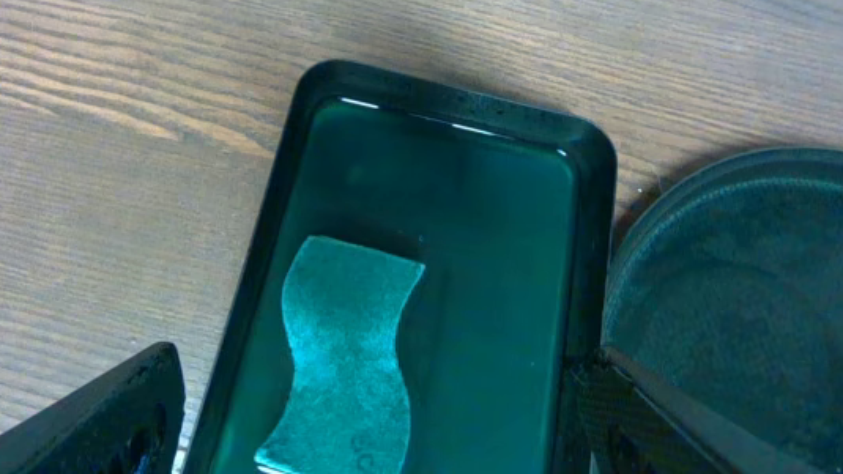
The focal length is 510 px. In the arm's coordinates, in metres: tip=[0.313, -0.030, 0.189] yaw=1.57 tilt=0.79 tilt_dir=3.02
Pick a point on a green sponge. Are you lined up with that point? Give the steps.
Green sponge: at (342, 429)
Going straight down, the gripper lands at: (341, 366)
Offset right in the picture ≈ 0.001 m
Offset up in the picture ≈ -0.028 m
Picture right, in the arm's axes = (cos(yaw), sin(yaw)) = (cos(1.57), sin(1.57)) = (0.001, 1.000)
Picture up, in the arm's axes = (-sin(yaw), cos(yaw)) = (-1.000, 0.001)
Move = offset right × picture right + offset up × picture up = 0.001 × (0.001, 1.000) + (-0.028) × (-1.000, 0.001) = (0.028, 0.001) m
Target = tip + move = (0.313, -0.030) + (0.028, 0.001) = (0.341, -0.029) m
Distance to move = √(0.028² + 0.001²) = 0.028 m
Lined up (within 0.02 m)? 0.028 ≥ 0.02, so no
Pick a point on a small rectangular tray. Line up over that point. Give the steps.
Small rectangular tray: at (451, 177)
Going straight down, the gripper lands at: (341, 366)
Offset right in the picture ≈ 0.065 m
Offset up in the picture ≈ 0.113 m
Picture right, in the arm's axes = (cos(yaw), sin(yaw)) = (cos(1.57), sin(1.57)) = (0.001, 1.000)
Picture up, in the arm's axes = (-sin(yaw), cos(yaw)) = (-1.000, 0.001)
Move = offset right × picture right + offset up × picture up = 0.065 × (0.001, 1.000) + 0.113 × (-1.000, 0.001) = (-0.113, 0.065) m
Target = tip + move = (0.313, -0.030) + (-0.113, 0.065) = (0.200, 0.035) m
Distance to move = √((-0.113)² + 0.065²) = 0.130 m
Lined up already (within 0.02 m)? 0.130 ≥ 0.02, so no
